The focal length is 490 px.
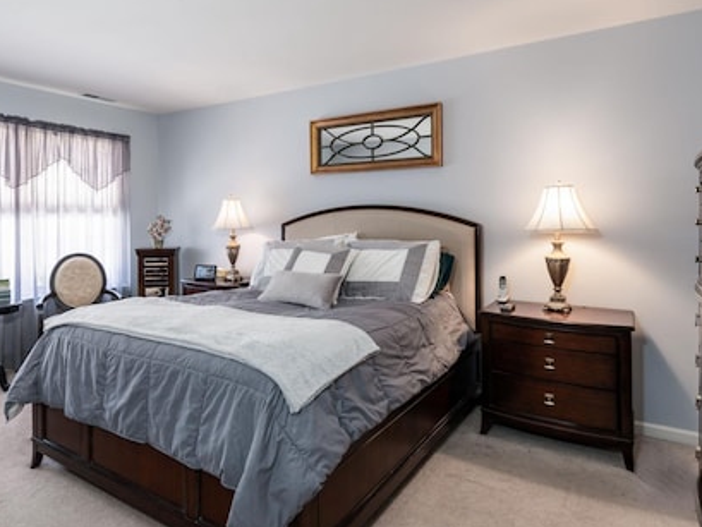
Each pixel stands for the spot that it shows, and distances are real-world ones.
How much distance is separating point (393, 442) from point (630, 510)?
110 centimetres

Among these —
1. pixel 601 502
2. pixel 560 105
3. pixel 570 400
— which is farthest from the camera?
pixel 560 105

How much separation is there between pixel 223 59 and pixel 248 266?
1924 millimetres

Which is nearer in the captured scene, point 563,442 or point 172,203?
point 563,442

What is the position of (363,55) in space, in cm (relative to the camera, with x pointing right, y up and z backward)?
(7, 149, -361)

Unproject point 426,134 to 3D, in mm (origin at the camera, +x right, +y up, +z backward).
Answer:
(549, 958, -3779)

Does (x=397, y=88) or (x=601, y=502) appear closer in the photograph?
(x=601, y=502)

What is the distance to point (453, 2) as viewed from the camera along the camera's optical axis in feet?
9.20

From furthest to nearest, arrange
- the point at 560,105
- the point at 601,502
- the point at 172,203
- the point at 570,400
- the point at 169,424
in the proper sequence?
the point at 172,203, the point at 560,105, the point at 570,400, the point at 601,502, the point at 169,424

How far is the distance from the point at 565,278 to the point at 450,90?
1558 millimetres

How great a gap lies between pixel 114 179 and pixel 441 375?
12.7ft

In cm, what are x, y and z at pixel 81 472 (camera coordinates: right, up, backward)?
(-132, -102, -228)

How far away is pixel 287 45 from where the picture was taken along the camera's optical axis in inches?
132

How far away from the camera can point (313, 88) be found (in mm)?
4311

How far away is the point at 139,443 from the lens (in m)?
2.04

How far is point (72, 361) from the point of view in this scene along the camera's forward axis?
227 centimetres

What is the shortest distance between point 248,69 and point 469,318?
99.4 inches

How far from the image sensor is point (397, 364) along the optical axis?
7.69 ft

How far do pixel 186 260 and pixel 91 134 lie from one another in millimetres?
1537

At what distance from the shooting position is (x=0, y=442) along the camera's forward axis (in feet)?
9.08

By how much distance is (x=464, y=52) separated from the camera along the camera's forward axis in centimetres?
357

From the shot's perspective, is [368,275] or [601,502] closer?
[601,502]

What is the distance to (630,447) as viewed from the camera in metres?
2.69
